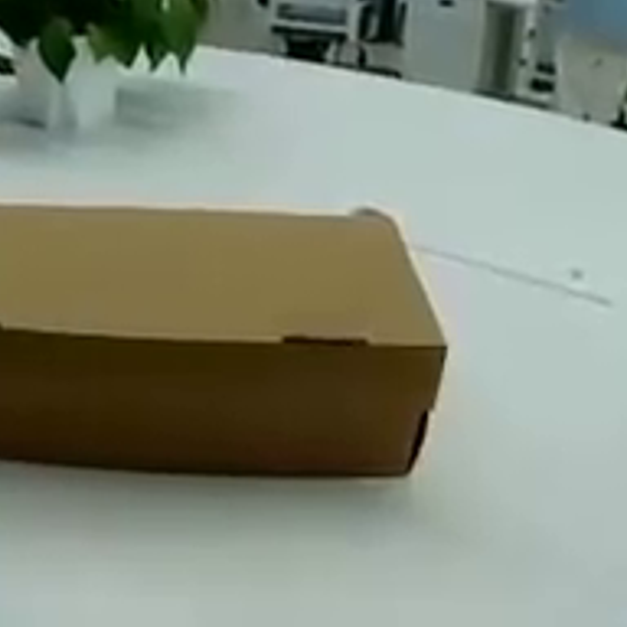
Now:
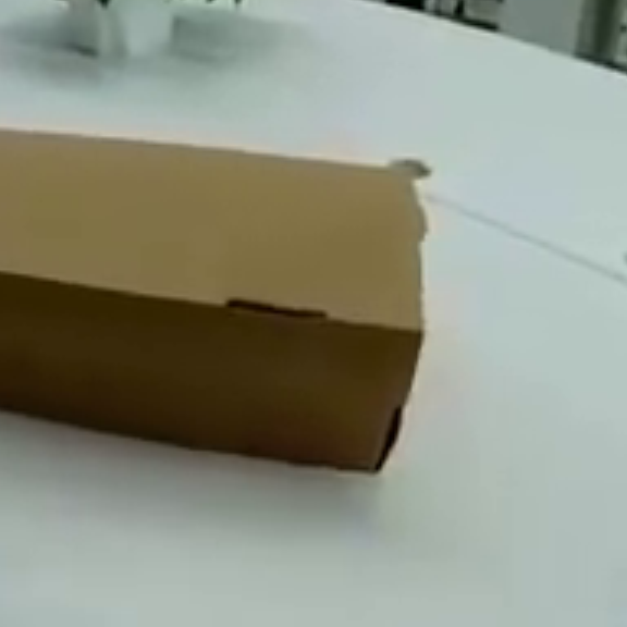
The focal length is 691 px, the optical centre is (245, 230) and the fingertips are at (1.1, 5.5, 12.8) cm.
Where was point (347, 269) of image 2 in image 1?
[363, 302]
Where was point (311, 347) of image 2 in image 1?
[350, 372]
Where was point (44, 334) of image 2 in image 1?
[105, 387]
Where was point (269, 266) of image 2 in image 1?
[293, 305]
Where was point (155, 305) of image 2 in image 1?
[213, 349]
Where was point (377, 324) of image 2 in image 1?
[409, 345]
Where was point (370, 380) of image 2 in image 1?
[401, 396]
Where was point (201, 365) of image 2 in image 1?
[244, 400]
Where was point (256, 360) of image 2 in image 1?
[297, 390]
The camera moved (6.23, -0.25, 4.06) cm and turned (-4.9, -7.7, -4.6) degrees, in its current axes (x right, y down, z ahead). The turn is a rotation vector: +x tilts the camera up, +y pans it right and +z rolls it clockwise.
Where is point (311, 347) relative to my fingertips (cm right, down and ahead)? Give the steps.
In image 1: (350, 372)
Lens distortion: small
Without the rotation = (350, 372) rotated by (4.9, 7.7, 4.6) degrees = (436, 326)
Shift in x = 436 - 311 = 125 px
Pixels from centre = 436 - 245 = 191 px
Depth = (focal length * move right - pixels from centre * move ahead) / shift = (691 * 6.23 - 191 * 4.06) / 125 = (4304.93 - 775.46) / 125 = 3529.47 / 125 = 28.2 cm
Right of the camera: about 2.8 cm
Down from the camera: about 4.9 cm
From the fingertips = (right, down, depth) - fingertips = (2.8, 4.9, 28.2) - (1.1, 5.5, 12.8) = (1.7, -0.6, 15.4) cm
Would the fingertips close on that exact spot? no
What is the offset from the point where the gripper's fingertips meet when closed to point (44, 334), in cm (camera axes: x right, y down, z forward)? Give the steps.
In image 1: (105, 387)
Lens distortion: small
Without the rotation = (105, 387) rotated by (4.9, 7.7, 4.6) degrees = (192, 316)
Shift in x = 192 - 44 = 148 px
Pixels from centre = 192 - 245 = -53 px
Depth = (focal length * move right - pixels from centre * move ahead) / shift = (691 * 6.23 - (-53) * 4.06) / 148 = (4304.93 - (-215.18)) / 148 = 4520.11 / 148 = 30.5 cm
Right of the camera: about -9.2 cm
Down from the camera: about 4.8 cm
From the fingertips = (right, down, depth) - fingertips = (-9.2, 4.8, 30.5) - (1.1, 5.5, 12.8) = (-10.3, -0.7, 17.7) cm
Would the fingertips close on that exact spot? no
